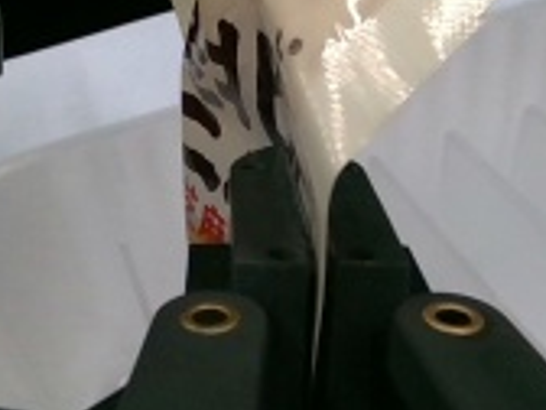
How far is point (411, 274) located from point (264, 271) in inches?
0.70

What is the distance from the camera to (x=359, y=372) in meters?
0.08

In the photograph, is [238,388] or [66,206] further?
[66,206]

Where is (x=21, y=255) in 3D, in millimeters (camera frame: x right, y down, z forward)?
(-62, 12, 172)

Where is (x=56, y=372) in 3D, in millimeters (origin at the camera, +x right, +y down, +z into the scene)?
(-60, 46, 194)

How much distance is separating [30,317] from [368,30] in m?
0.12

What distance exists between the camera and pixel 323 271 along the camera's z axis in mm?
85

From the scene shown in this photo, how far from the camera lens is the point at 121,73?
0.37 metres

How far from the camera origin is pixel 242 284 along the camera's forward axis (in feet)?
0.27

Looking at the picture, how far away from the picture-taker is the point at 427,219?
0.753 ft

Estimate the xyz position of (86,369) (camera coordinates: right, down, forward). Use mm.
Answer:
(-55, 48, 207)

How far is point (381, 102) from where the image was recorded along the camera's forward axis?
0.311 feet

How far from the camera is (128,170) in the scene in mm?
185

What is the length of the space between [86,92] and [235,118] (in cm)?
25.8

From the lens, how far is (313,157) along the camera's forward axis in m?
0.09

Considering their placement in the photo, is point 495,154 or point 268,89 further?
point 495,154

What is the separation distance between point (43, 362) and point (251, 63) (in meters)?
0.11

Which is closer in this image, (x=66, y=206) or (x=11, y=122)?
(x=66, y=206)

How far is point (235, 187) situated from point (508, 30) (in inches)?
5.54

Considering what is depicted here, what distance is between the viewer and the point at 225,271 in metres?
0.09

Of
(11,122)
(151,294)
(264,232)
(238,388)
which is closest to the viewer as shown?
(238,388)

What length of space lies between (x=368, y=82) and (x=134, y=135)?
0.10 meters

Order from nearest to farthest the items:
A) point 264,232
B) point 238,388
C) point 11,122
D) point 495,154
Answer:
point 238,388 → point 264,232 → point 495,154 → point 11,122
